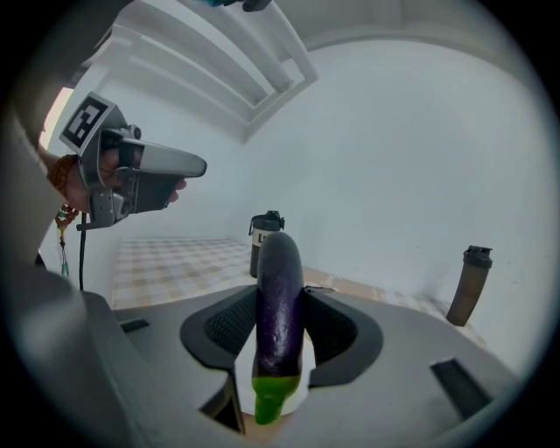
What distance is point (236, 272) from the camera at?
Answer: Along the camera's viewing axis, point (236, 272) is 39.8 centimeters out.
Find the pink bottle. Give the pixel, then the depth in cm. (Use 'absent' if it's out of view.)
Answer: absent
